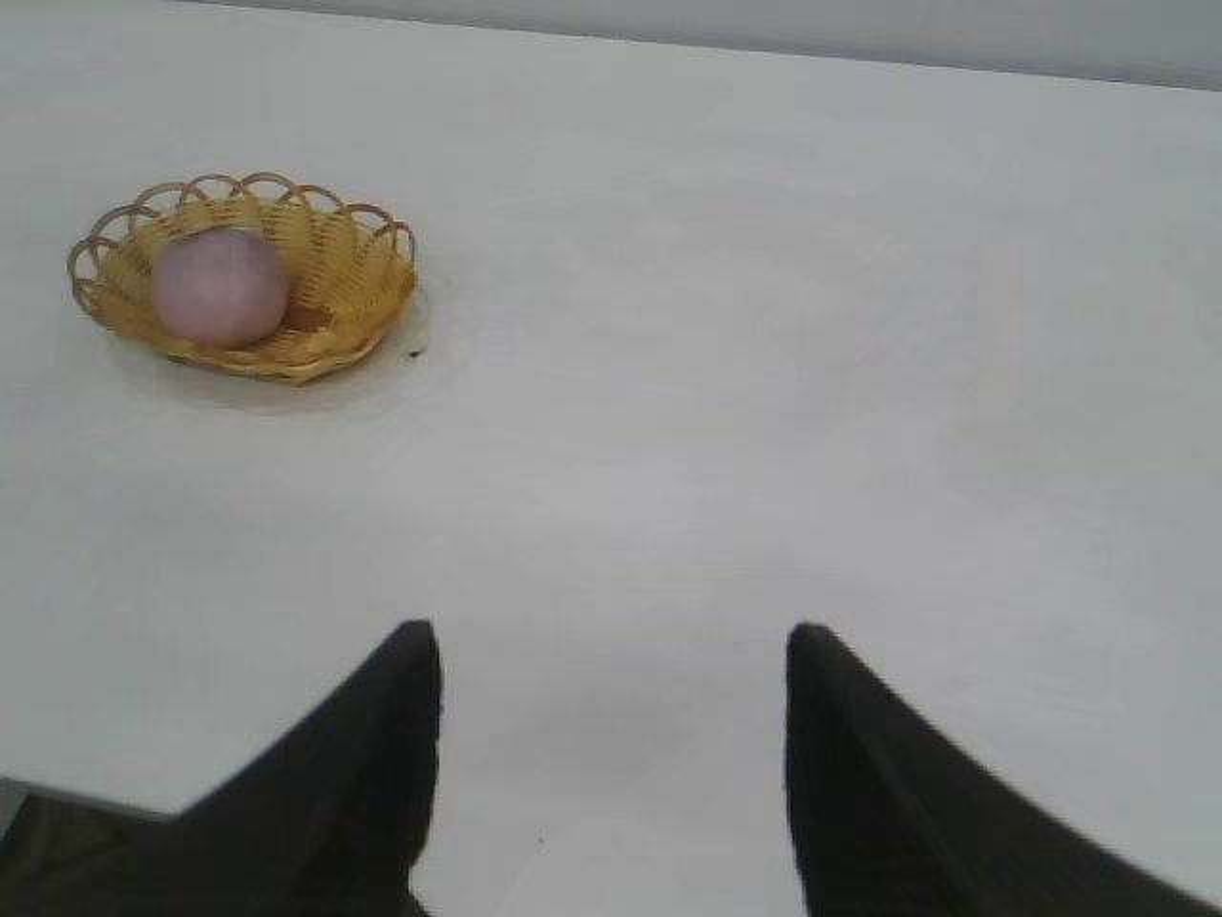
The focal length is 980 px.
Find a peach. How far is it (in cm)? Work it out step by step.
Position in the image: (222, 289)
Endpoints: (219, 228), (219, 344)
Span in pixels = 344 - 228 = 116 px
Physical span ≈ 5.5 cm
Depth = focal length × physical span / span in pixels = 980 × 5.5 / 116 = 46.5 cm
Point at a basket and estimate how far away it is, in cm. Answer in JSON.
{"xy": [356, 289], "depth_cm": 48.9}
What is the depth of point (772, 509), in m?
0.408
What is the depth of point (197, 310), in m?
0.442
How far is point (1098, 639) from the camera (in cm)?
36.6
